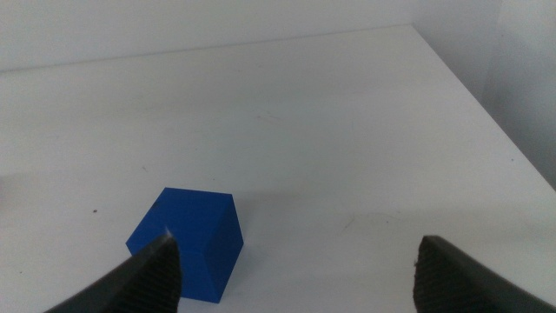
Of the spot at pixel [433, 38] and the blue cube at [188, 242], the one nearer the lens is the blue cube at [188, 242].
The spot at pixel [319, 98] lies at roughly 440 mm from the camera.
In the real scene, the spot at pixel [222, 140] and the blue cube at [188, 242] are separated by 183 mm, point to point.
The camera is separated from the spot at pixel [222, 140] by 395 mm.
